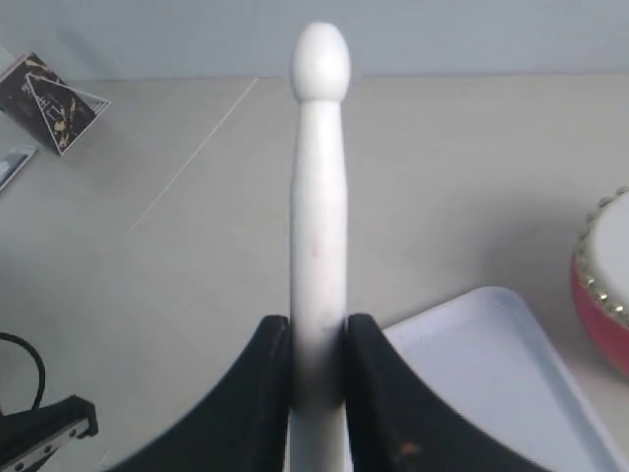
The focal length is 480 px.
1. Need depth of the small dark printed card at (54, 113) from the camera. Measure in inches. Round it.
Somewhere near 47 in.
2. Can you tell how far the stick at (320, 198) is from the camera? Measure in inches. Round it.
Close to 4 in.
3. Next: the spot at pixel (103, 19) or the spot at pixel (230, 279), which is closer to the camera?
The closer one is the spot at pixel (230, 279).
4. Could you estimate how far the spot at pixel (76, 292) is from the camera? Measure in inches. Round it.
Maybe 31 in.
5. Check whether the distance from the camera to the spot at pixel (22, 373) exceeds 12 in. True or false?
True
